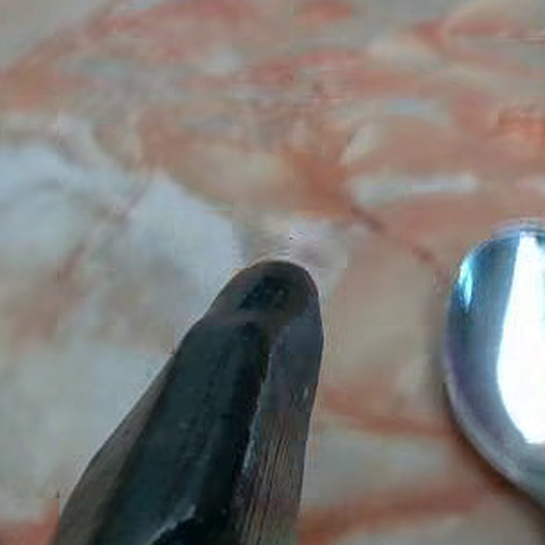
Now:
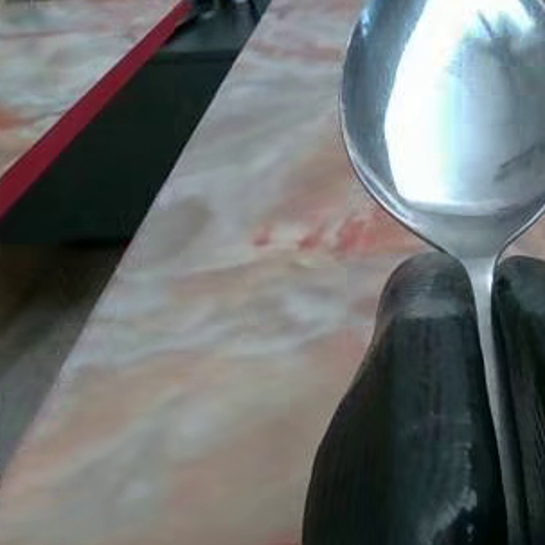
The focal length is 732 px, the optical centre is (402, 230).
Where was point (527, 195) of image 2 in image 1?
moved
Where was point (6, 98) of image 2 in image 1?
out of view
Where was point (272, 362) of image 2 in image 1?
out of view
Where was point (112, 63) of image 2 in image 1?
out of view
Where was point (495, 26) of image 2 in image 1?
moved
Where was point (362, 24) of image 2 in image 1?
moved
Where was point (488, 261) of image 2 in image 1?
moved
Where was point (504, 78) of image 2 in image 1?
moved
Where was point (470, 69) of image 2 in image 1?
moved
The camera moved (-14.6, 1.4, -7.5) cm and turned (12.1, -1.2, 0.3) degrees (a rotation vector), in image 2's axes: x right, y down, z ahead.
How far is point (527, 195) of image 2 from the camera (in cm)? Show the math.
In image 1: it moved, so can't triangulate
Depth ~ 11.9 cm
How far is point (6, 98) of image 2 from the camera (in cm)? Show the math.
In image 1: out of view, so can't triangulate
Depth ~ 54.3 cm
